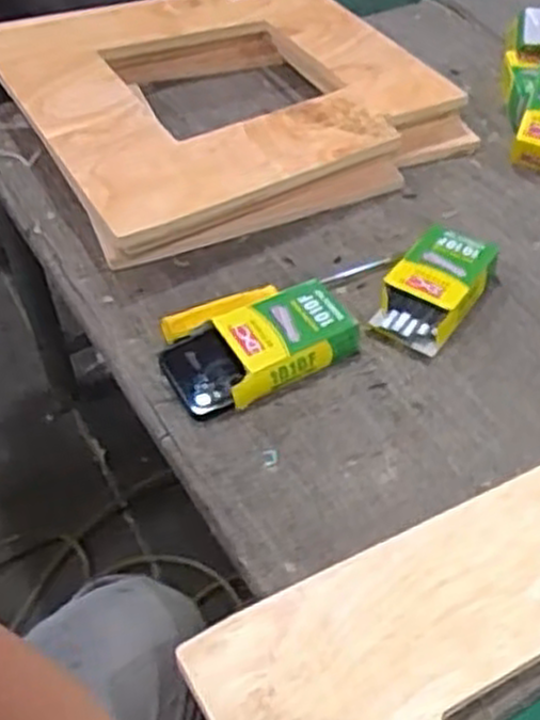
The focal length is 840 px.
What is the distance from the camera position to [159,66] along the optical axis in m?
1.109

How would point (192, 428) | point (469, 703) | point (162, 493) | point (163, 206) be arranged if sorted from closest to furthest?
point (469, 703) → point (192, 428) → point (163, 206) → point (162, 493)

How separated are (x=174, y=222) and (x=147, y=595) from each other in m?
0.338

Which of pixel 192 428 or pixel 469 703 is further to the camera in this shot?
pixel 192 428

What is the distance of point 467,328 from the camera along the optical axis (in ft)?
2.573

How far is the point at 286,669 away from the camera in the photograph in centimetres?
55.3

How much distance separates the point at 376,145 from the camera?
35.52 inches

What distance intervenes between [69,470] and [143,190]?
62.2cm

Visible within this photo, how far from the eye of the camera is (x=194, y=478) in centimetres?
68.3

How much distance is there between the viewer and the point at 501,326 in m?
0.790

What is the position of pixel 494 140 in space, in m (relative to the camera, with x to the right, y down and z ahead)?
(0.282, -0.277, 1.019)

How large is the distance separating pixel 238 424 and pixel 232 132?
0.364m

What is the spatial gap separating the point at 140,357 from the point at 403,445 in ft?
0.812

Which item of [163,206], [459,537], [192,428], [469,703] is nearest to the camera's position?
[469,703]

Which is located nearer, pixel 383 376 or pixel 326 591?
pixel 326 591

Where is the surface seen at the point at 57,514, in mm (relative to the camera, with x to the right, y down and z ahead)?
(-311, 225, 1288)

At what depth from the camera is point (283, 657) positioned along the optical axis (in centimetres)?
55.7

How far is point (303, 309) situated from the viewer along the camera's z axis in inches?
29.87

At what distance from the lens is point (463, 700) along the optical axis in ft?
1.764

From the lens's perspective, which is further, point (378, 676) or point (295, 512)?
point (295, 512)

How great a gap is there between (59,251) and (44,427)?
570 mm

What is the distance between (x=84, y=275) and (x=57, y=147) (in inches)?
6.28

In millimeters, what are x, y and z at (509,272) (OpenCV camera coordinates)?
(250, -92, 853)
